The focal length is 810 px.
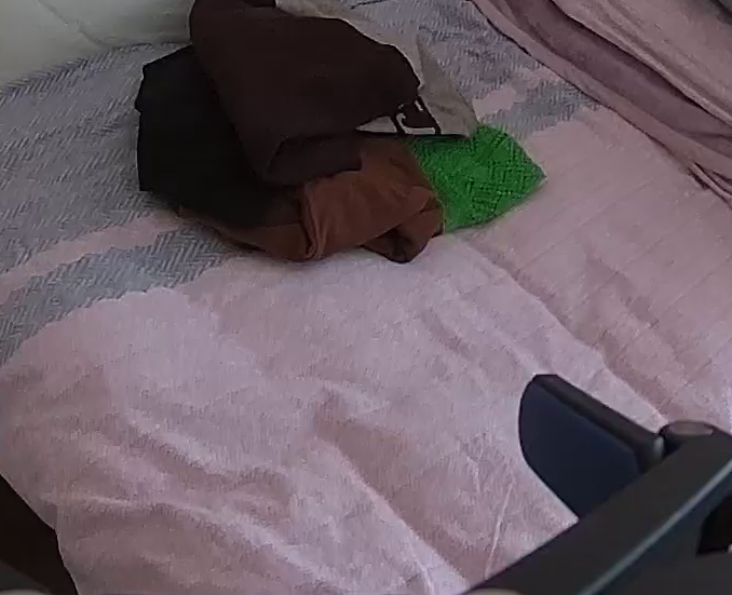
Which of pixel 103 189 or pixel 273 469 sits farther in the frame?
pixel 103 189

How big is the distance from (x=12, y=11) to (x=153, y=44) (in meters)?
0.195

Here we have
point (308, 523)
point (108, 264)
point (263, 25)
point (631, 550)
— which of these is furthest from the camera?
point (263, 25)

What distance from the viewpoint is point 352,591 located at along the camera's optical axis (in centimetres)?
53.8

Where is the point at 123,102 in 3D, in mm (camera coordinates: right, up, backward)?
(-281, 225, -890)

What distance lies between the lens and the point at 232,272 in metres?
0.738

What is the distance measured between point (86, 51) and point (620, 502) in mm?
987

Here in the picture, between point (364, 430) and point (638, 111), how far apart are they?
1.994 feet

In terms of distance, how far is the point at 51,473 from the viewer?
0.604 metres

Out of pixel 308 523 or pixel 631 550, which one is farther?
pixel 308 523

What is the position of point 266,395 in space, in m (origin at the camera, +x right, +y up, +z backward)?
(-0.080, -0.080, -0.650)

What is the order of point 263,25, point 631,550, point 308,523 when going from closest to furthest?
point 631,550
point 308,523
point 263,25

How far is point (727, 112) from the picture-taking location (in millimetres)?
908

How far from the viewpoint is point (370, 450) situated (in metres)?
0.630

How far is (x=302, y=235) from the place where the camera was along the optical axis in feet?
2.423

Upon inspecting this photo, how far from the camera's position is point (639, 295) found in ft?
2.645

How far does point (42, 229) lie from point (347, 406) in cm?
35.0

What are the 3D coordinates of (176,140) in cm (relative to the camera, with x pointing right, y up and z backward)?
(-18.4, 15.2, -76.3)

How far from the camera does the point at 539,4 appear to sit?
1.086 meters

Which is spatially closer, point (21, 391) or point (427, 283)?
point (21, 391)

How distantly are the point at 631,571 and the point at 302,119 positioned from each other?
0.709 m

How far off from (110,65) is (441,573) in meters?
0.723

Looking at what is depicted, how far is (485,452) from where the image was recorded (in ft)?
2.101
